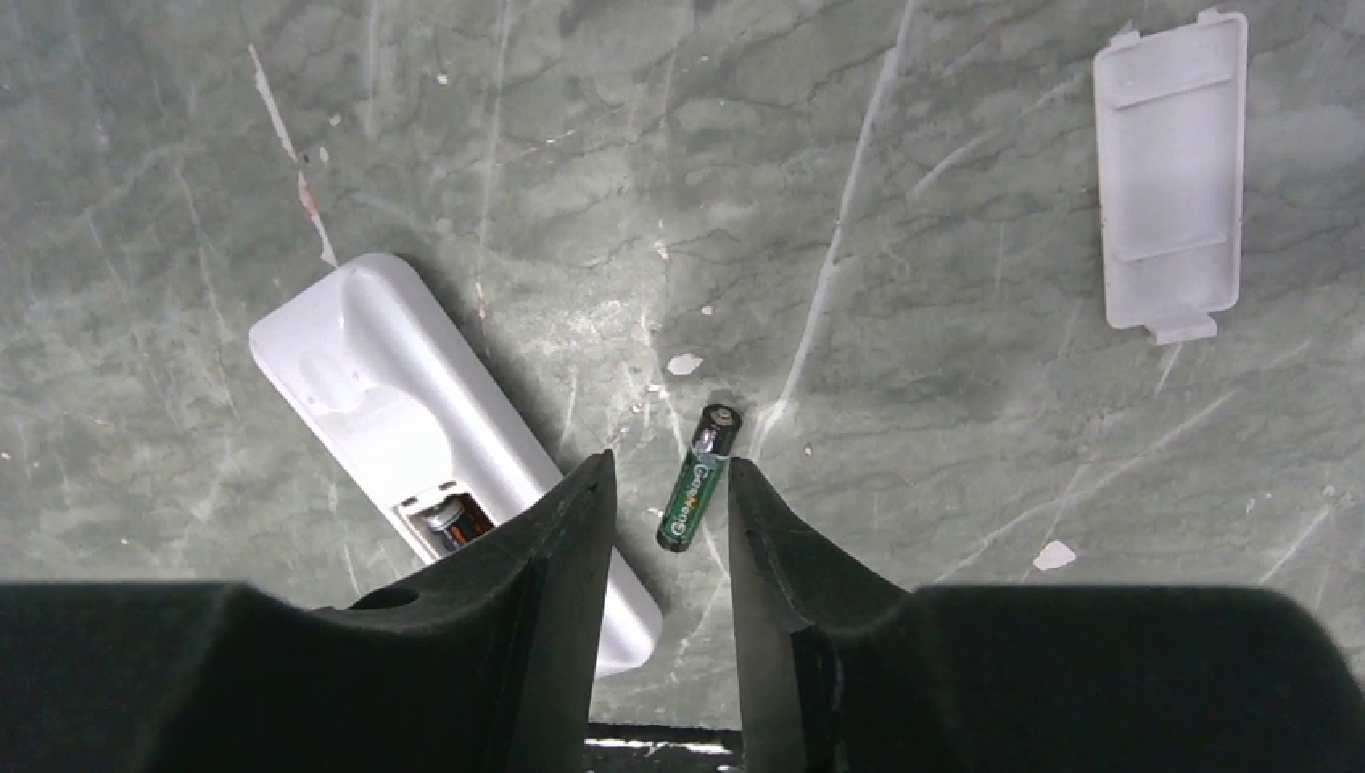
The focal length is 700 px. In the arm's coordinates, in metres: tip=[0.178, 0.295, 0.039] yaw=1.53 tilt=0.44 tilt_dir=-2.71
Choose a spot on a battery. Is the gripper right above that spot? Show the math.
Battery: pixel (718, 427)
Spot straight below the gripper: (696, 406)
Error right in the picture: about 0.006 m
Error up in the picture: about -0.004 m
Picture right, in the arm's axes = (cos(yaw), sin(yaw)) = (cos(1.53), sin(1.53)) = (0.041, 0.999)
Picture up, in the arm's axes = (-sin(yaw), cos(yaw)) = (-0.999, 0.041)
Move = error right * picture right + error up * picture up = 0.006 * (0.041, 0.999) + (-0.004) * (-0.999, 0.041) = (0.004, 0.006) m
Target = tip + move = (0.178, 0.295) + (0.004, 0.006) = (0.182, 0.301) m
Length of the move = sqrt(0.004^2 + 0.006^2) = 0.007 m
Lined up (within 0.02 m)? 0.007 < 0.02, so yes
